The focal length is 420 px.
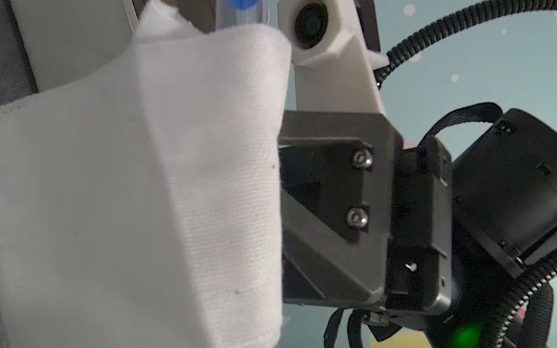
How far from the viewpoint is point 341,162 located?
16.0cm

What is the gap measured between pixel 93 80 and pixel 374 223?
103 mm

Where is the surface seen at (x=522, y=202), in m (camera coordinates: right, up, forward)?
(0.115, -0.014, 0.215)

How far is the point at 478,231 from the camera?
0.222 metres

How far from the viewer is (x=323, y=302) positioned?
0.154m

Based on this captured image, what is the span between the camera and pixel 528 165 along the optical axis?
218 millimetres

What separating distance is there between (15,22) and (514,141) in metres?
0.471

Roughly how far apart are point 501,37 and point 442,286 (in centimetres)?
54.2

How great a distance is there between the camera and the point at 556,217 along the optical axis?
0.211 metres

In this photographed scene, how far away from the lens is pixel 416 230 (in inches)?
6.45

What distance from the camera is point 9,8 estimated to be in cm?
42.8

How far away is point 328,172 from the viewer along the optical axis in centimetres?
16.2

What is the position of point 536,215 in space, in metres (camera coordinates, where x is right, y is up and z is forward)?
(0.120, -0.019, 0.212)

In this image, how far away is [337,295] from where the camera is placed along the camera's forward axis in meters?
0.144

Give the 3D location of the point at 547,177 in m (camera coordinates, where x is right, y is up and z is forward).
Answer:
(0.125, -0.003, 0.213)
